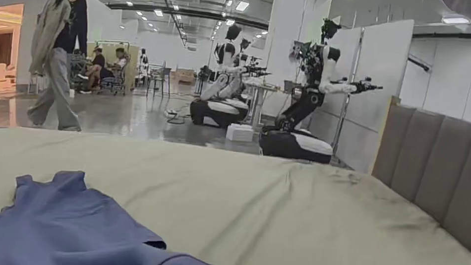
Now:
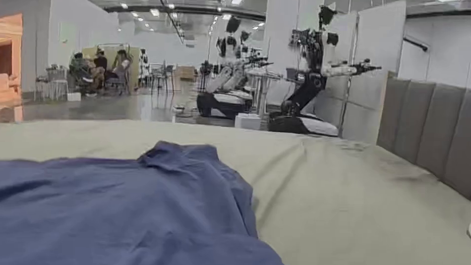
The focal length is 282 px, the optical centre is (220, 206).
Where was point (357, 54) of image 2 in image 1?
[358, 71]
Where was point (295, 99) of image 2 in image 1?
[290, 114]
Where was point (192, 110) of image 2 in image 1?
[184, 116]
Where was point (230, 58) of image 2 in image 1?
[227, 66]
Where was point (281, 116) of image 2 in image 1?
[273, 131]
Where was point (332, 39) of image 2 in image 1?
[334, 54]
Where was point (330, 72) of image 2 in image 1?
[328, 89]
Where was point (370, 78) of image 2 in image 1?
[370, 97]
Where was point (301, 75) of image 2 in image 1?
[299, 89]
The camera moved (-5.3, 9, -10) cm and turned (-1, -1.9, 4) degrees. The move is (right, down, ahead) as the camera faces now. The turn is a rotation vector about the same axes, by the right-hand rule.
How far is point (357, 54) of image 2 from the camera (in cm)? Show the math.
In image 1: (358, 71)
Lens distortion: too large to triangulate
Depth by eye ≈ 294.7 cm
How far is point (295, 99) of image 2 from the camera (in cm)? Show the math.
In image 1: (290, 114)
Lens distortion: too large to triangulate
Depth by eye ≈ 263.1 cm
